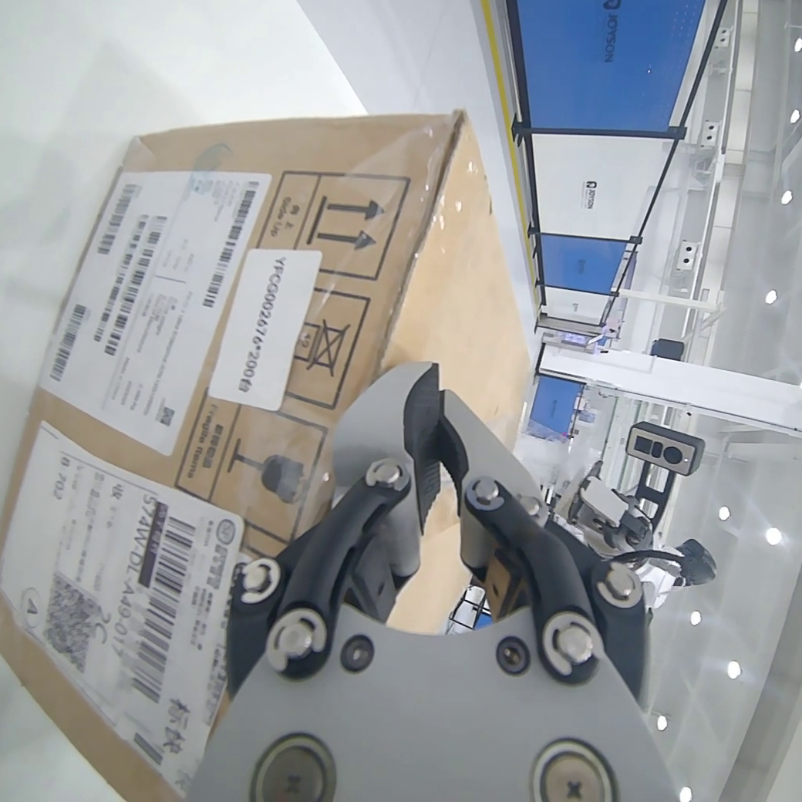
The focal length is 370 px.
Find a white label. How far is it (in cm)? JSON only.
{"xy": [141, 317], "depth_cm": 12.8}
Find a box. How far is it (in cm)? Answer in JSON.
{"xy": [257, 268], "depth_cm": 11.5}
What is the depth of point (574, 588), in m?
0.07
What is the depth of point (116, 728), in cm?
10.1
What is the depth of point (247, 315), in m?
0.11
